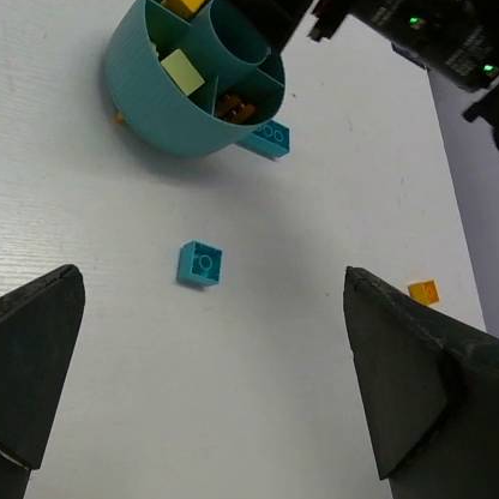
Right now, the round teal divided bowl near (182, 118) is 0.25 metres from the gripper tips.
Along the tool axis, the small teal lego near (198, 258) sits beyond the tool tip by 0.16 metres.
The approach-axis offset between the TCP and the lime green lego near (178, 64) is 0.23 metres.
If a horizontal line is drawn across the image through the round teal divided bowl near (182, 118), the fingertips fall below it.
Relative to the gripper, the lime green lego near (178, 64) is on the left.
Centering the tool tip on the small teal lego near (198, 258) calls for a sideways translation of 0.02 metres to the left.
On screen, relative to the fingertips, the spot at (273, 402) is lower.
